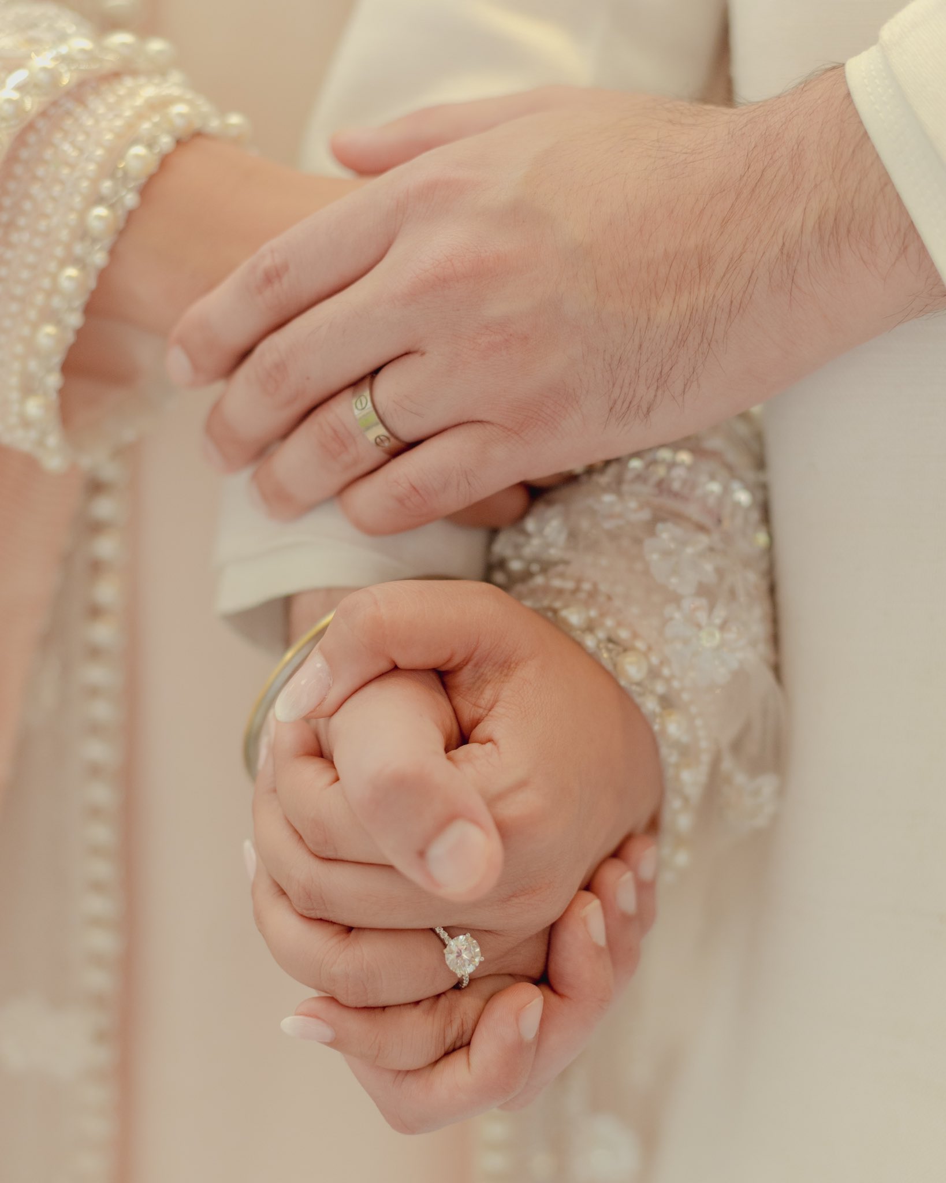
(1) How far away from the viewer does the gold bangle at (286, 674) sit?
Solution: Around 16 inches
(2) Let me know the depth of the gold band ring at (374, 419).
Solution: Around 16 inches
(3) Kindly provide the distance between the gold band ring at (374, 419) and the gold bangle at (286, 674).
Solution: Around 3 inches
